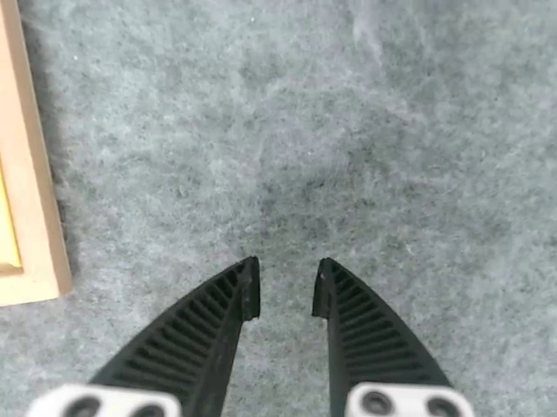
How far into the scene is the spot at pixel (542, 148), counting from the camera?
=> 14.0 centimetres from the camera.
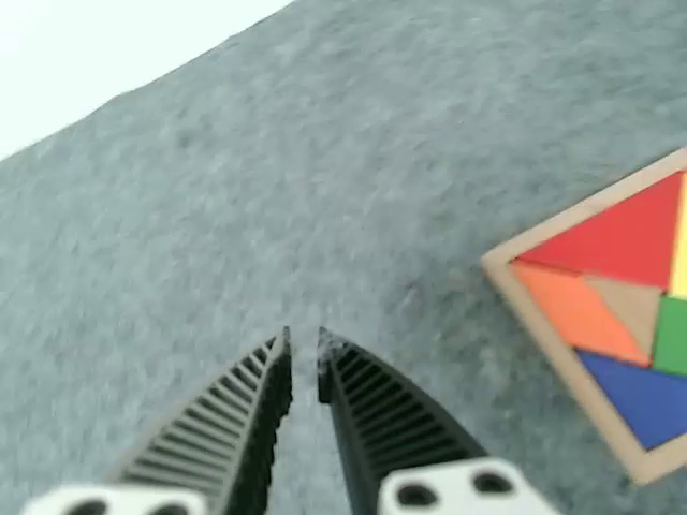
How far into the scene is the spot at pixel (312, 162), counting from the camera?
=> 29.5 centimetres from the camera.
